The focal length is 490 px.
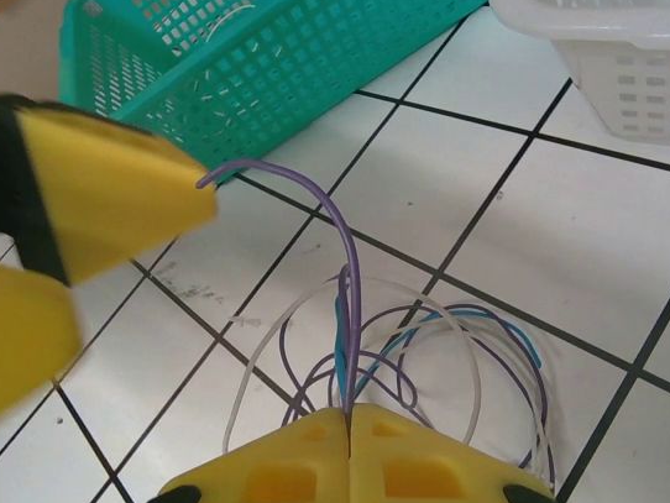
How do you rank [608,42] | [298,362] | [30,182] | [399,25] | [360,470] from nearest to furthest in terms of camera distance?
1. [360,470]
2. [30,182]
3. [608,42]
4. [298,362]
5. [399,25]

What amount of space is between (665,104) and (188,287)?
0.290m

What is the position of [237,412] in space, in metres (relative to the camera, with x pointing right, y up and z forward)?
(-0.054, -0.089, 0.271)

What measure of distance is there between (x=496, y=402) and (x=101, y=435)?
24.1cm

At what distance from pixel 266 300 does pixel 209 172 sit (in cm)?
16.4

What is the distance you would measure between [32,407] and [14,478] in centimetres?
4.8

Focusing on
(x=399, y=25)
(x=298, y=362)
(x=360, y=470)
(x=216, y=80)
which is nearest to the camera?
(x=360, y=470)

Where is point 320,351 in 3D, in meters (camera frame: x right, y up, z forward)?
(-0.008, -0.055, 0.268)

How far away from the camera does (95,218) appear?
15.3 cm

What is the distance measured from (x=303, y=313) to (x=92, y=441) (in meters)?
0.160

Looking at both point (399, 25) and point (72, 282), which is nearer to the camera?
point (72, 282)

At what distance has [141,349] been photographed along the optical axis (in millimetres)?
329

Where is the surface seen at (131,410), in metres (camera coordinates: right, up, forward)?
(-0.127, -0.100, 0.305)

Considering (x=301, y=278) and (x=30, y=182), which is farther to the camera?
(x=301, y=278)

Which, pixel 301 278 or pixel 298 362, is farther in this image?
pixel 301 278

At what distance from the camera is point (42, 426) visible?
33.3cm

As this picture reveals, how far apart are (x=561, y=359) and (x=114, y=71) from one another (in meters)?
0.386

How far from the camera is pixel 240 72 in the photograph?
0.977 ft

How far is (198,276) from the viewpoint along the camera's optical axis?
1.114 feet

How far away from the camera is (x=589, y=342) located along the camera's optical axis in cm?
21.1

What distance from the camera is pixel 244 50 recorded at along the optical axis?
286 millimetres

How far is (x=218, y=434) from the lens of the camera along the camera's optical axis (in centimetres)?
26.9

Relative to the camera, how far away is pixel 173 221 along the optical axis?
6.01 inches
